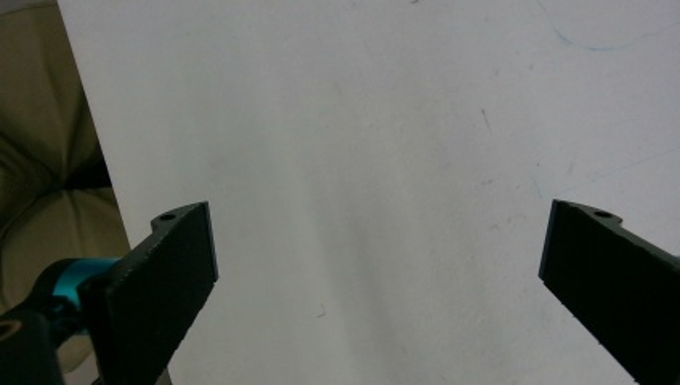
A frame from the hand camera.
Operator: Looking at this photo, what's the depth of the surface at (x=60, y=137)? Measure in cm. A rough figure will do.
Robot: 39 cm
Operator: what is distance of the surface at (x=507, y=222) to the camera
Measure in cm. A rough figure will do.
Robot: 21 cm
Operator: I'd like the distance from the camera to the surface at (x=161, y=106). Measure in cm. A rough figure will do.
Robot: 23 cm
